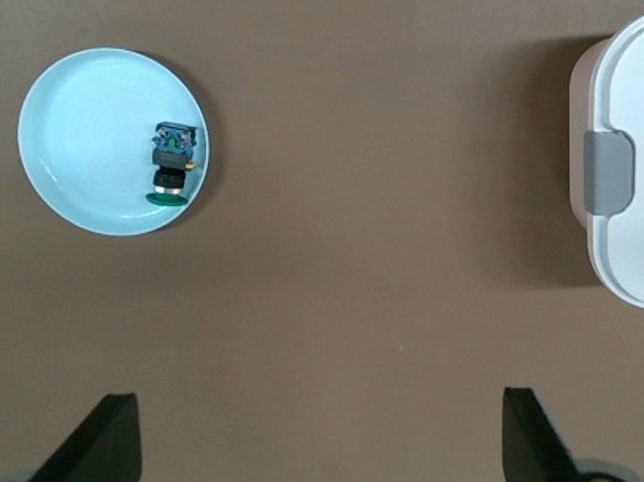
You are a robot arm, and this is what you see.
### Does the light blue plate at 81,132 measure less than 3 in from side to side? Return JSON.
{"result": false}

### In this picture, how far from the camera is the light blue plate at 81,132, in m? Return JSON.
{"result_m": 0.61}

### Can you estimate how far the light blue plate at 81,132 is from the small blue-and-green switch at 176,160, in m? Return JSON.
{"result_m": 0.11}

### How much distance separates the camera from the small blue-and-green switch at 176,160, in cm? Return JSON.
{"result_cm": 59}

